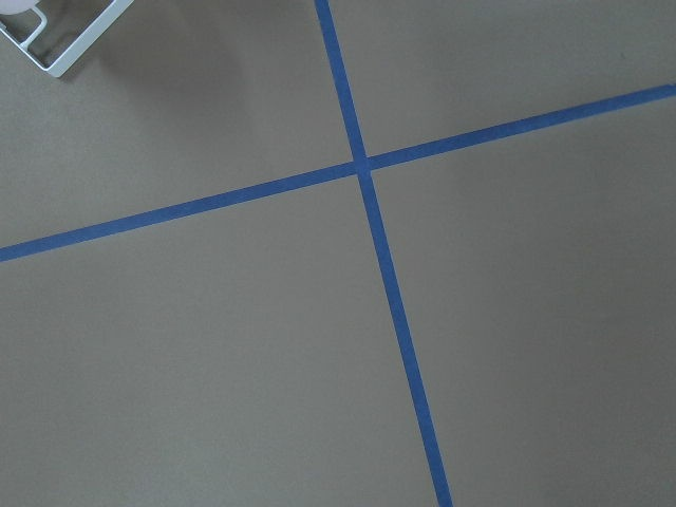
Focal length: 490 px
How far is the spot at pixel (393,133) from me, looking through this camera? About 0.357m
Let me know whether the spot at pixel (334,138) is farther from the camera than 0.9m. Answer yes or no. No
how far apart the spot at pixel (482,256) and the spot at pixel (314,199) About 0.129m
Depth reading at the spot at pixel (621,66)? About 0.354m
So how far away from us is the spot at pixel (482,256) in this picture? About 0.356m
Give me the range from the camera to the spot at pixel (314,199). About 0.358m
